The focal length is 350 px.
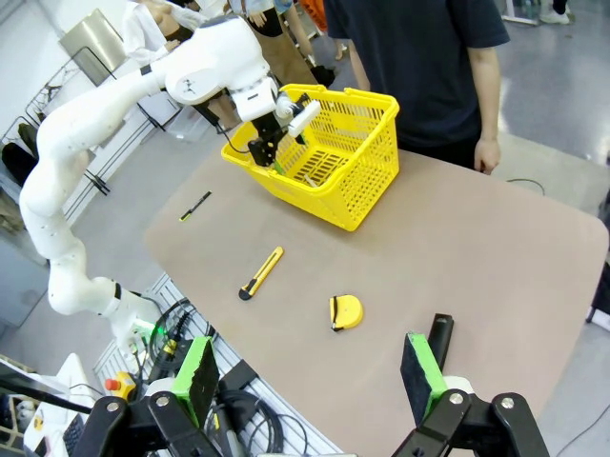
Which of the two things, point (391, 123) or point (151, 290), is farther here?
point (151, 290)

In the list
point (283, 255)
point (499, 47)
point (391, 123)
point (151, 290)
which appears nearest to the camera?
point (391, 123)

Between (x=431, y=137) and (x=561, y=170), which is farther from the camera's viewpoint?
(x=561, y=170)

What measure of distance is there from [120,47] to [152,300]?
3.519 m

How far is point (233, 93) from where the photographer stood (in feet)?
1.867

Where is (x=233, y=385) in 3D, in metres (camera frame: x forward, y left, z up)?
(0.795, 0.175, -0.366)

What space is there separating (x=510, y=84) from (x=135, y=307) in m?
2.560

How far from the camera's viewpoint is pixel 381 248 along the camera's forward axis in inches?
26.59

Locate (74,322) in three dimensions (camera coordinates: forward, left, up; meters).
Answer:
(2.580, 2.070, -0.766)

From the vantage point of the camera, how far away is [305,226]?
2.604 feet

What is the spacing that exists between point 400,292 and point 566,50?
2.805 meters

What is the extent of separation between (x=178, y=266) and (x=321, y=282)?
0.446m

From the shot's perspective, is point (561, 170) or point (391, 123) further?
point (561, 170)

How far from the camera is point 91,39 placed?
287.2cm

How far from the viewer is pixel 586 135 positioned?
1.516 m

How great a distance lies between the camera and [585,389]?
3.043 ft

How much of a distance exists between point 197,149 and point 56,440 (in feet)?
8.811

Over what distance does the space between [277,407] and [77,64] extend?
399.7 cm

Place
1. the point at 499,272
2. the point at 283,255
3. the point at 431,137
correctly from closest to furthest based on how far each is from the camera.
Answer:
1. the point at 499,272
2. the point at 283,255
3. the point at 431,137

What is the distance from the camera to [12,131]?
8.830ft

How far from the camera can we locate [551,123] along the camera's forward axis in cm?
167.3

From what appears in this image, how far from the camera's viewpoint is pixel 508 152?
5.554 feet

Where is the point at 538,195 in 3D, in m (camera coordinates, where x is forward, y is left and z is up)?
(0.571, -0.460, 0.082)
